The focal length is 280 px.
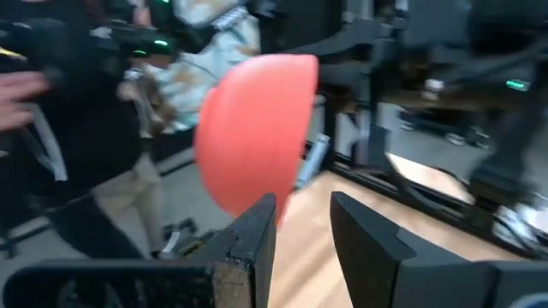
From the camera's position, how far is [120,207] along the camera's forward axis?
825 millimetres

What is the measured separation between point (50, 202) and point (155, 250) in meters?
0.42

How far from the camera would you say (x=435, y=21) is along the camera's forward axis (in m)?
0.17

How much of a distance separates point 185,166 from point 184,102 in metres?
0.51

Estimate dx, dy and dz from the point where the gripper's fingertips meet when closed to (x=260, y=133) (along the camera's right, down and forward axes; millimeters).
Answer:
(-19, -32, 56)

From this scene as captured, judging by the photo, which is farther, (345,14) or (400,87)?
(345,14)

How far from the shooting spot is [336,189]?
2.364 ft

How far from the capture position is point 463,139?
8.108 ft

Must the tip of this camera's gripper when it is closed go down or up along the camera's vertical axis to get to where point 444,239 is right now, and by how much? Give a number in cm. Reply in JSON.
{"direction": "down", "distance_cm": 15.2}

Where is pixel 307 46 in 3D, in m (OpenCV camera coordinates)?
(0.029, -0.098, 0.246)

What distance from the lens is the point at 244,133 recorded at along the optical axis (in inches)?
6.58

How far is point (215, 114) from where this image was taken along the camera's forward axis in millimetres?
177

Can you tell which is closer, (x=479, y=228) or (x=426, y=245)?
(x=426, y=245)

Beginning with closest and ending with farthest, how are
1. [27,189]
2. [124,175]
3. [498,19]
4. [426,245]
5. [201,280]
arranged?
[201,280] → [426,245] → [498,19] → [27,189] → [124,175]

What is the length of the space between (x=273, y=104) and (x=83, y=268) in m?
0.14

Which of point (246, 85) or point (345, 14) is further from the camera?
point (345, 14)

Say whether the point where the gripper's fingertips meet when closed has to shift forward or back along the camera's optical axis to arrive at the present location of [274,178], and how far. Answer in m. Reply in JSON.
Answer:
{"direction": "forward", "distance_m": 0.056}

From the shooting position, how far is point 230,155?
0.17 meters

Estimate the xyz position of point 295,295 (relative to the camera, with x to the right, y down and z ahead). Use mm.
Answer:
(35, 241, 475)

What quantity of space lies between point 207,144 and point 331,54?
5.11 inches

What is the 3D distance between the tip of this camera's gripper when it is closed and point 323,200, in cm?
59.1

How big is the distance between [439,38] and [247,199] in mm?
155

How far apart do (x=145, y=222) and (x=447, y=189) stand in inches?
35.82

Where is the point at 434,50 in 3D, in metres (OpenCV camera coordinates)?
(0.097, -0.064, 0.167)

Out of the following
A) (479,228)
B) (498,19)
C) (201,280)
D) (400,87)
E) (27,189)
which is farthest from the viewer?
(27,189)

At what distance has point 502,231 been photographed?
54.1cm

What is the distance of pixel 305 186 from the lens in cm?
73.3
